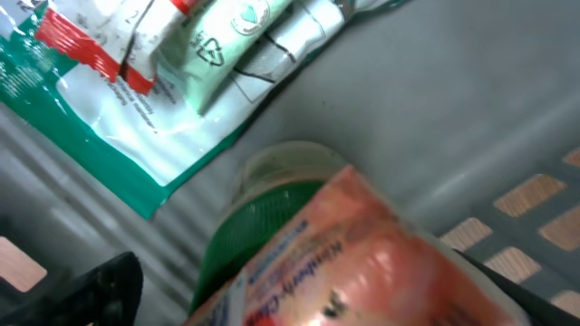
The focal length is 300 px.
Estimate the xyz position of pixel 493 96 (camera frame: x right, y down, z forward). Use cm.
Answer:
(9.7, -3.2, 14.0)

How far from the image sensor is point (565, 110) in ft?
0.470

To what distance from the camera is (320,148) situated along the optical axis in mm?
137

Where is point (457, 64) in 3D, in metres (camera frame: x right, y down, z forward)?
(0.077, -0.046, 0.135)

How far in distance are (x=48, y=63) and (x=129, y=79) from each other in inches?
1.80

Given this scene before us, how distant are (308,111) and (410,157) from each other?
0.183 ft

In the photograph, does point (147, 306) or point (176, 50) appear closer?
point (176, 50)

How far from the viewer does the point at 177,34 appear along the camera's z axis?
90mm

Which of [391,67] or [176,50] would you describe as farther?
[391,67]

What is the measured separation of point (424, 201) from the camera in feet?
0.490

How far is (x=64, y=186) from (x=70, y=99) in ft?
0.144

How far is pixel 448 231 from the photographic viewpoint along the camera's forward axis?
0.141 meters

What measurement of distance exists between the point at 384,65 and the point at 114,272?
129 mm

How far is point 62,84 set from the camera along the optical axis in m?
0.114

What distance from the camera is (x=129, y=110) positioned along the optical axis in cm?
11.8

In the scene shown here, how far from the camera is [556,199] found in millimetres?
121

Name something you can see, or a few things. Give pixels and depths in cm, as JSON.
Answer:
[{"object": "green-and-white packets", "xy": [172, 140], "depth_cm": 12.5}]
